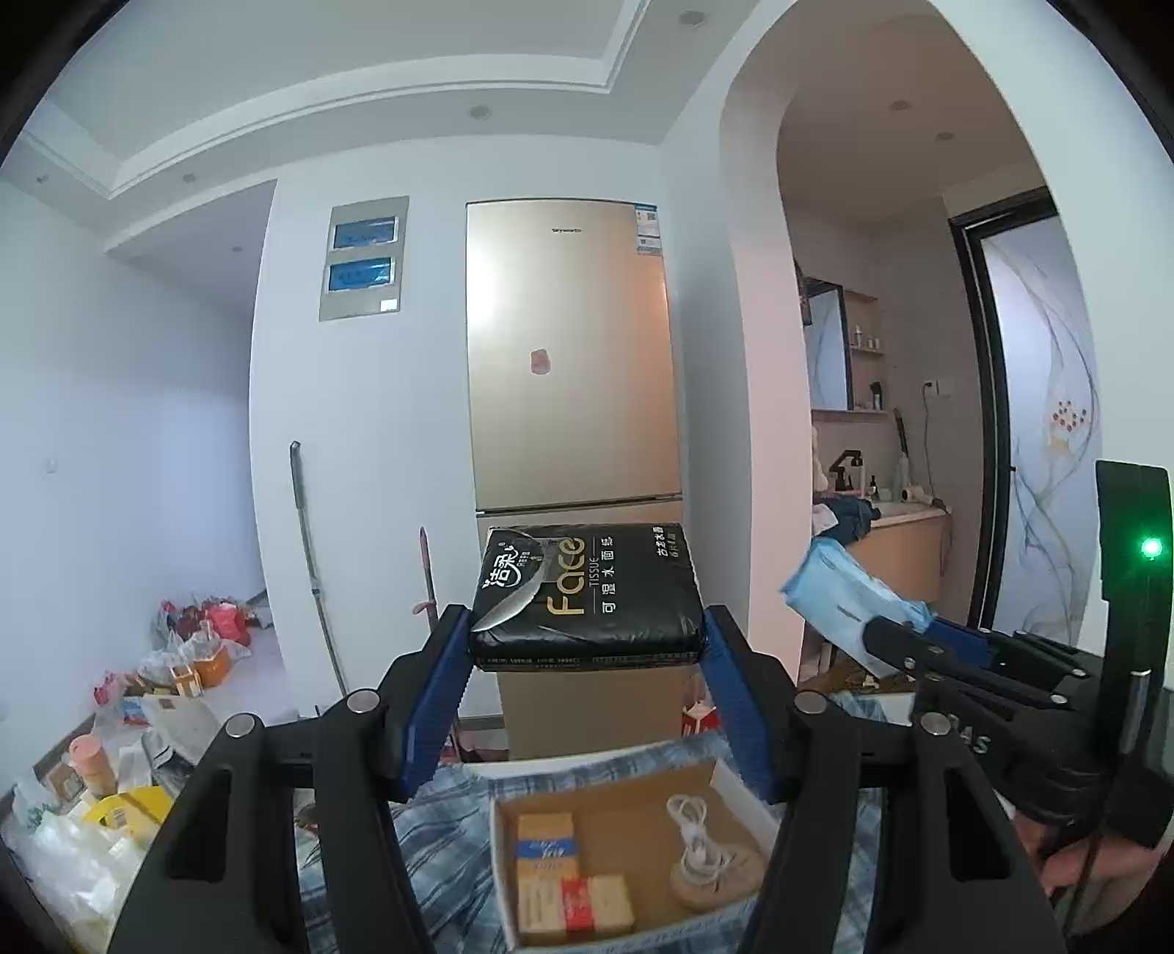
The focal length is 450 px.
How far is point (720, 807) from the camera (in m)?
0.375
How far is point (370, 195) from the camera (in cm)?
137.5
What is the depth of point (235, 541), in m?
2.650
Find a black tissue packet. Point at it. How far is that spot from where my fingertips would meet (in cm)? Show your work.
Where the fingertips would meet: at (585, 612), depth ≈ 13.1 cm
Black tissue packet: at (577, 594), depth ≈ 12.0 cm
Ahead = object depth - fingertip depth = 12.0 - 13.1 = -1.1 cm
Right of the fingertips ≈ -0.2 cm
Down from the fingertips ≈ -0.8 cm
Straight-line distance = sqrt(ahead^2 + right^2 + down^2) = sqrt((-1.1)^2 + (-0.2)^2 + (-0.8)^2) = 1.4 cm
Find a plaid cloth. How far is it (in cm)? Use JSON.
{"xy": [442, 829], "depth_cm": 34.0}
